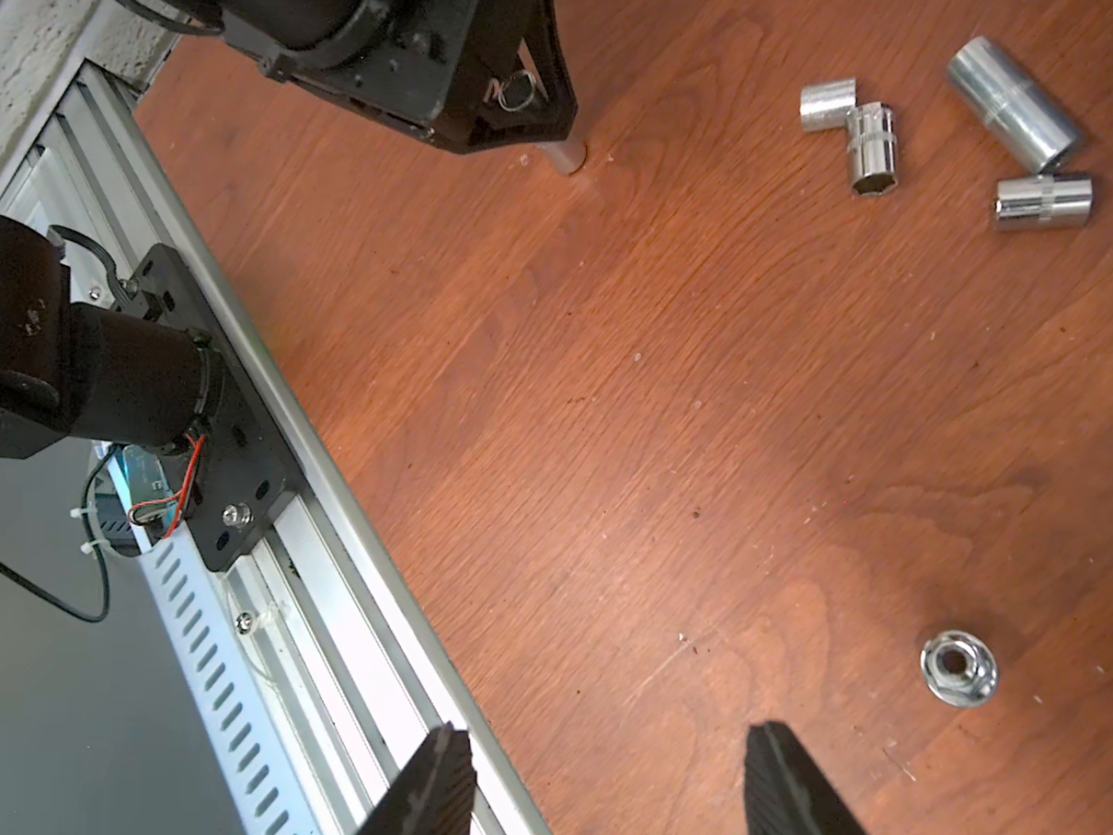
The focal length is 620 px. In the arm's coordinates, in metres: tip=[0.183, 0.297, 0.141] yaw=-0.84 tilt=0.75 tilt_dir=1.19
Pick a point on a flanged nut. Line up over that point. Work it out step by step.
Flanged nut: at (960, 668)
Spot straight below the gripper: (764, 645)
Offset right in the image ~ 0.059 m
Offset up in the image ~ 0.000 m
Image right, in the arm's axes = (cos(yaw), sin(yaw)) = (cos(-0.84), sin(-0.84)) = (0.667, -0.745)
Image up, in the arm's axes = (-sin(yaw), cos(yaw)) = (0.745, 0.667)
Move = offset right * image right + offset up * image up = 0.059 * (0.667, -0.745) + 0.000 * (0.745, 0.667) = (0.039, -0.044) m
Target = tip + move = (0.183, 0.297) + (0.039, -0.044) = (0.222, 0.253) m
Distance to move = sqrt(0.039**2 + (-0.044)**2) = 0.059 m
Already lined up (within 0.02 m)? 0.059 >= 0.02, so no
